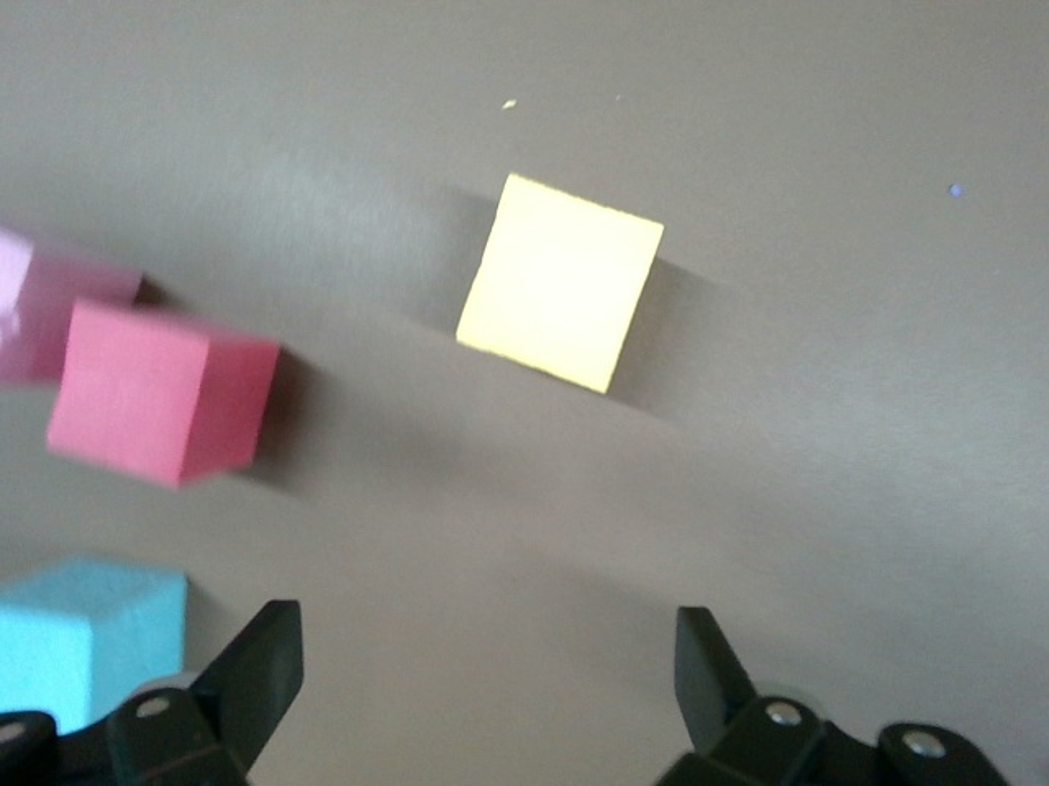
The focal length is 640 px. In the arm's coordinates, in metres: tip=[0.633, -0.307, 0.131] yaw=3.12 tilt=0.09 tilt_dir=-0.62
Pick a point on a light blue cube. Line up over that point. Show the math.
Light blue cube: pixel (92, 629)
Where the gripper would land: (531, 521)
Offset right in the image ≈ -0.178 m
Offset up in the image ≈ -0.034 m
Image right, in the arm's axes = (cos(yaw), sin(yaw)) = (cos(3.12), sin(3.12)) = (-1.000, 0.022)
Image up, in the arm's axes = (-sin(yaw), cos(yaw)) = (-0.022, -1.000)
Move = offset right · image right + offset up · image up = -0.178 · (-1.000, 0.022) + (-0.034) · (-0.022, -1.000) = (0.179, 0.030) m
New position = tip + move = (0.633, -0.307) + (0.179, 0.030) = (0.812, -0.277) m
Length of the move = √(0.179² + 0.030²) = 0.181 m
Already lined up (within 0.02 m)? 0.181 ≥ 0.02, so no
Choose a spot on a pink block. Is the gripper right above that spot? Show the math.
Pink block: pixel (161, 392)
Where the gripper would land: (531, 521)
Offset right in the image ≈ -0.142 m
Offset up in the image ≈ 0.064 m
Image right, in the arm's axes = (cos(yaw), sin(yaw)) = (cos(3.12), sin(3.12)) = (-1.000, 0.022)
Image up, in the arm's axes = (-sin(yaw), cos(yaw)) = (-0.022, -1.000)
Move = offset right · image right + offset up · image up = -0.142 · (-1.000, 0.022) + 0.064 · (-0.022, -1.000) = (0.141, -0.067) m
New position = tip + move = (0.633, -0.307) + (0.141, -0.067) = (0.774, -0.374) m
Length of the move = √(0.141² + (-0.067)²) = 0.156 m
Lined up (within 0.02 m)? 0.156 ≥ 0.02, so no
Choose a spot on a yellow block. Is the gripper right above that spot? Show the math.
Yellow block: pixel (566, 262)
Where the gripper would land: (531, 521)
Offset right in the image ≈ 0.020 m
Offset up in the image ≈ 0.108 m
Image right, in the arm's axes = (cos(yaw), sin(yaw)) = (cos(3.12), sin(3.12)) = (-1.000, 0.022)
Image up, in the arm's axes = (-sin(yaw), cos(yaw)) = (-0.022, -1.000)
Move = offset right · image right + offset up · image up = 0.020 · (-1.000, 0.022) + 0.108 · (-0.022, -1.000) = (-0.022, -0.108) m
New position = tip + move = (0.633, -0.307) + (-0.022, -0.108) = (0.611, -0.415) m
Length of the move = √((-0.022)² + (-0.108)²) = 0.110 m
Lined up (within 0.02 m)? 0.110 ≥ 0.02, so no
